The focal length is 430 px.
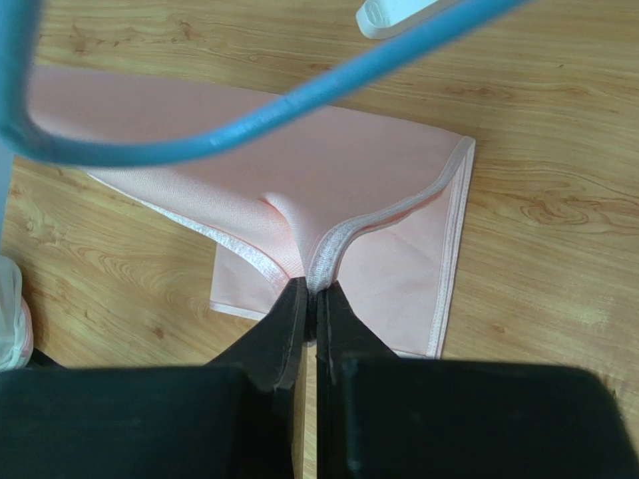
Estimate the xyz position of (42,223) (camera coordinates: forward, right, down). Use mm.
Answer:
(597, -393, -23)

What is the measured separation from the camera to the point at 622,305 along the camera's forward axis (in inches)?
12.37

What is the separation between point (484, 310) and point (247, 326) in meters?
0.24

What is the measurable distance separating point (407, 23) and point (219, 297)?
12.81 inches

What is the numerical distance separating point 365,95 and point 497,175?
13.7 cm

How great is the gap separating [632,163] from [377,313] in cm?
22.5

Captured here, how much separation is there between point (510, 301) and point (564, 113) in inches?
5.94

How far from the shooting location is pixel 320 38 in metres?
0.41

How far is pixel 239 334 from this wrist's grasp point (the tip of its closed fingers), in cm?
33.0

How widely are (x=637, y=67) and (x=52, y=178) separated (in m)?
0.66

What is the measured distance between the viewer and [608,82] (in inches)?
12.39

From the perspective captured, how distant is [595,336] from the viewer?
0.32 metres

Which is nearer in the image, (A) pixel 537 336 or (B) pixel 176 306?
(A) pixel 537 336

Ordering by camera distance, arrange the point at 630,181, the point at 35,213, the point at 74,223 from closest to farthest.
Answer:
the point at 630,181, the point at 74,223, the point at 35,213

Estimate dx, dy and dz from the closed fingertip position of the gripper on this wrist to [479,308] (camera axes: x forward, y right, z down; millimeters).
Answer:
(206, 135, 40)

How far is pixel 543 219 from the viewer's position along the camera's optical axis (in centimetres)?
33.5

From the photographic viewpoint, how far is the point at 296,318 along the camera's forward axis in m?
0.10

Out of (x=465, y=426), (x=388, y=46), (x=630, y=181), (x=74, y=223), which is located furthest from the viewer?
(x=74, y=223)

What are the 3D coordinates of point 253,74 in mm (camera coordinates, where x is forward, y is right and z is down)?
(443, -68, -172)

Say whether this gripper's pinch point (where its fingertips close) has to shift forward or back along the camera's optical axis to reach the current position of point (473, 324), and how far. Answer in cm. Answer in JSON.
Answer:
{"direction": "forward", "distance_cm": 20.8}

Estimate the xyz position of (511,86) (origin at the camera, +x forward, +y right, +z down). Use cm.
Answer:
(34.2, 15.2, -12.2)

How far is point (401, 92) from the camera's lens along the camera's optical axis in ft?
1.24

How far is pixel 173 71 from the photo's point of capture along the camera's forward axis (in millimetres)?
489

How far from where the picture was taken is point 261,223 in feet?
0.52

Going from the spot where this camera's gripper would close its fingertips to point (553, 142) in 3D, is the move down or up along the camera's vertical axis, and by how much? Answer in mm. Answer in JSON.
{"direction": "up", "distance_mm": 91}

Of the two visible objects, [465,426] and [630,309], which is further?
[630,309]

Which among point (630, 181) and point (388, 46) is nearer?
point (630, 181)
